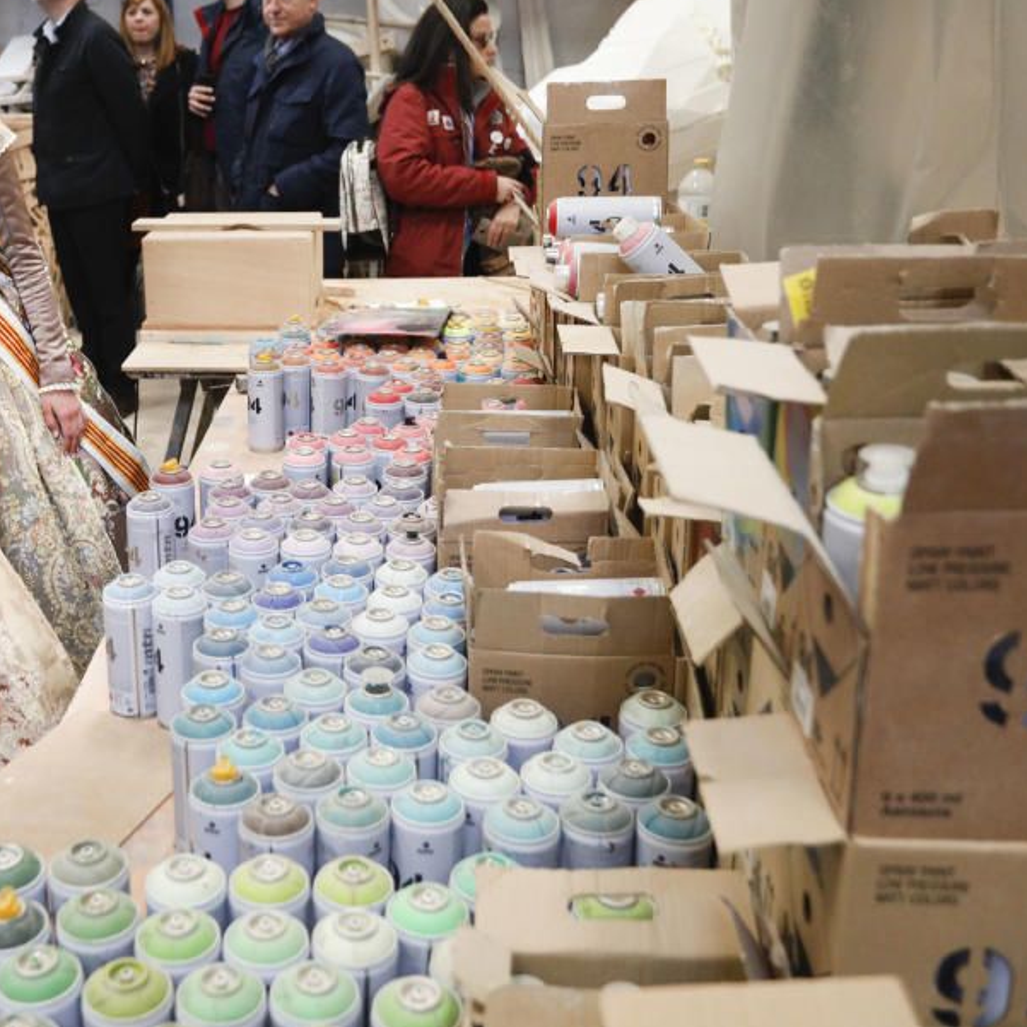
Give me the depth of the spray paint can at (193, 756). I need it in meters.
2.78 meters
Can you tell how far pixel (1022, 858) is from the camera in meters?
2.35 meters
please estimate depth for pixel (897, 549)
I need it in meters.
2.31 meters
Pixel (376, 836) is how far from the camera in meters?
2.66 meters
Give me the range from the camera to pixel (980, 798). I need it in meters.
2.35 meters
